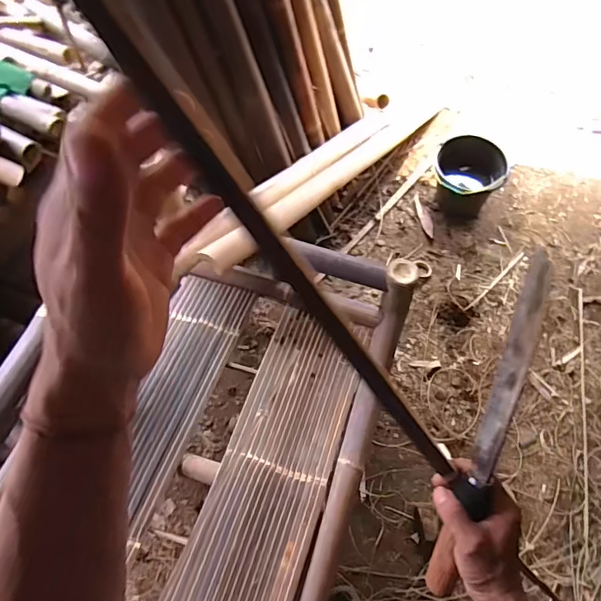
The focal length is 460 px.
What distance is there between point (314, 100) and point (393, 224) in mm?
521

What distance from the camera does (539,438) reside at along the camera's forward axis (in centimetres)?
134.2

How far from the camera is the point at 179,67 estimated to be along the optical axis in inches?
47.69

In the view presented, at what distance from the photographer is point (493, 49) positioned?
2.23 meters

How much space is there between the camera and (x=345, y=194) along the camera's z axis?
5.990 ft

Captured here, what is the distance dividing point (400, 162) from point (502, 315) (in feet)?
2.50

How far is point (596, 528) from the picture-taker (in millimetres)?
1192

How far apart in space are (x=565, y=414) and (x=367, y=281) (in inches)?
31.65

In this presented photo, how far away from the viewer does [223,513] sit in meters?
1.01

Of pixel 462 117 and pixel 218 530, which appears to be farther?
pixel 462 117

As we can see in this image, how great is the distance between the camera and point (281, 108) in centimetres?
141.0

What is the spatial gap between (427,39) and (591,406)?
1.87 m

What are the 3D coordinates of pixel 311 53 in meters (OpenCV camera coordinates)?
(0.047, -0.709, 1.418)

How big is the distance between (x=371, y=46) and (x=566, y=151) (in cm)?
103.2

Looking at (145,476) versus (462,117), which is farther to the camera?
(462,117)

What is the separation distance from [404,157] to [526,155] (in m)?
0.52

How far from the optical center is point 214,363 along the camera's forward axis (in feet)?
3.95

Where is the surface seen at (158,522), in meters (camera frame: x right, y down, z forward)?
(-0.380, 0.618, 1.317)

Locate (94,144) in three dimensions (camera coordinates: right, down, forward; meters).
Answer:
(-0.068, -0.052, 0.177)

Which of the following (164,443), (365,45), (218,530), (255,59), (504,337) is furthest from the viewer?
(365,45)

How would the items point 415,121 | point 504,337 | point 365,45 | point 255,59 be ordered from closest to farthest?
point 255,59 < point 504,337 < point 415,121 < point 365,45

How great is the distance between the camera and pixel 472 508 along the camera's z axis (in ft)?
1.30

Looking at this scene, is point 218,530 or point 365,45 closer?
point 218,530
